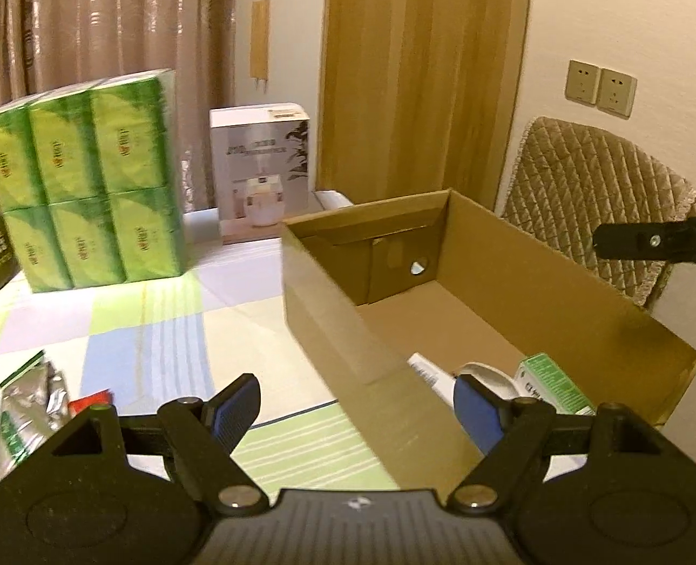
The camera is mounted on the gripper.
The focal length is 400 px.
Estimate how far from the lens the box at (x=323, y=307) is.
0.319 m
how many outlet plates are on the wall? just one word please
two
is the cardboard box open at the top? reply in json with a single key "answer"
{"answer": "yes"}
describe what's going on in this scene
a black gripper with two fingers is over a table with a pastel checked cloth. there's an open cardboard box with a few items in it, plus a green multipack, a white printed box and a shiny packet on the table. behind them are a curtain, a wooden door and a chair with a quilted cover.
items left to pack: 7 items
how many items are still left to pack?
there are 7 items left to pack.
